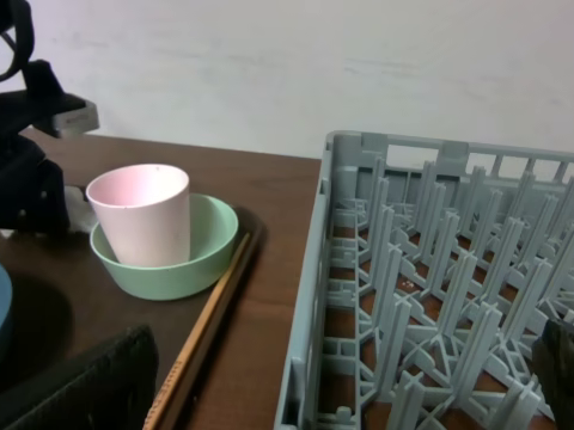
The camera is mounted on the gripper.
> Would shifting the green bowl located at <171, 282> to the right be the way to align it with the stationary gripper?
yes
> Should the robot move its gripper left or right to line up with the cup?
left
> If the cup were slid to the green bowl located at <171, 282>, which way would it move in the image, down or up?
down
